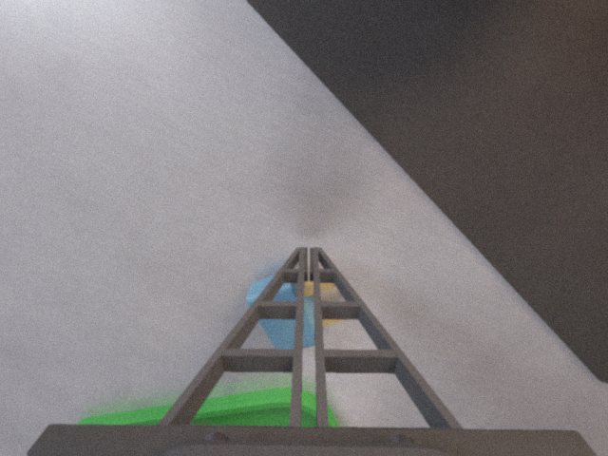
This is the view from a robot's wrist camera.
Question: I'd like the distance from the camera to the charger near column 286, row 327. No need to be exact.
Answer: It's 6 in away.

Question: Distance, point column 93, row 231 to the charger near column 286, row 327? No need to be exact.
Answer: Approximately 5 in.

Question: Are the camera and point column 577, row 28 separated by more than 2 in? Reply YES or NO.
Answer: YES

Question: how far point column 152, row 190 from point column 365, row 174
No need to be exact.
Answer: Estimated: 4 in.

